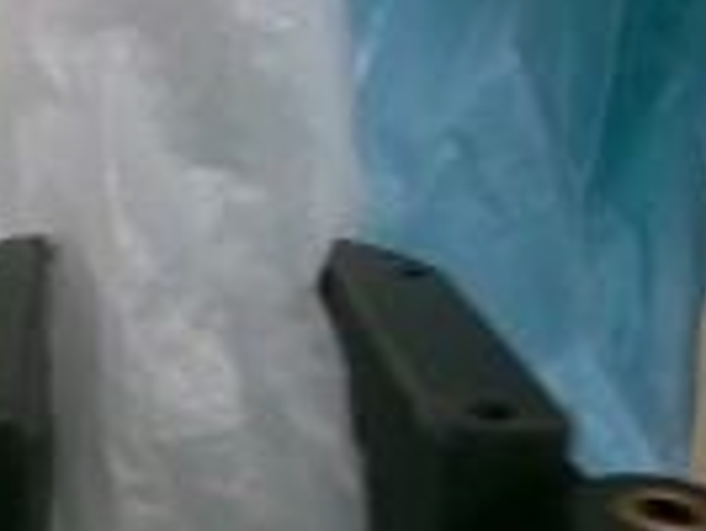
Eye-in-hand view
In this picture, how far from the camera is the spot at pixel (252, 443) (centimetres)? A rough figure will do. 10 centimeters
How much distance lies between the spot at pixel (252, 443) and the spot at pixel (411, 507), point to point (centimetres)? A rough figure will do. 2 centimeters
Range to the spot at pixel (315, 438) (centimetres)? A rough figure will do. 10 centimeters
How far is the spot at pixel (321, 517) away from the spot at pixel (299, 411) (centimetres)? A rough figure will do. 1 centimeter
